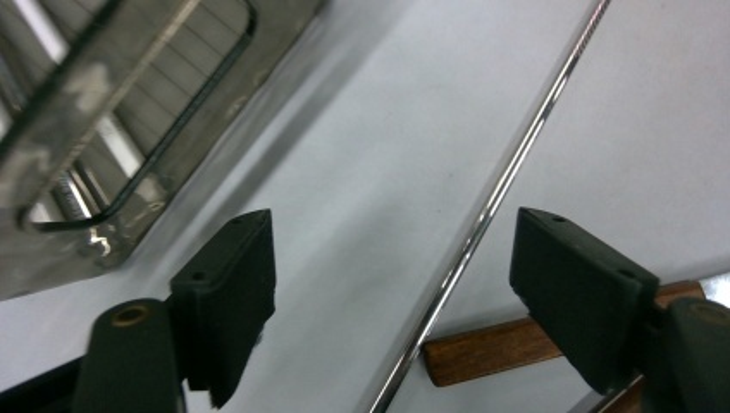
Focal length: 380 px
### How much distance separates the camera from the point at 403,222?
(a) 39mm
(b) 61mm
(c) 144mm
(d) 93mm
c

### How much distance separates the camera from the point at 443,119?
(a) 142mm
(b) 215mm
a

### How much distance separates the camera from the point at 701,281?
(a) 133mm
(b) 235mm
a

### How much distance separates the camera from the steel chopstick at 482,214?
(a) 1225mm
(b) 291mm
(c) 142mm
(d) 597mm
c

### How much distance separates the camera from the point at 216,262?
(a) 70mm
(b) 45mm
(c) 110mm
a

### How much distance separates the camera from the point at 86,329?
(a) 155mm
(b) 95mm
a

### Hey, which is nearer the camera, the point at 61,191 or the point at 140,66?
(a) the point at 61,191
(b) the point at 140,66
b

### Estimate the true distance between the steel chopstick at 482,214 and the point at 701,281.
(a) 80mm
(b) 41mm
a

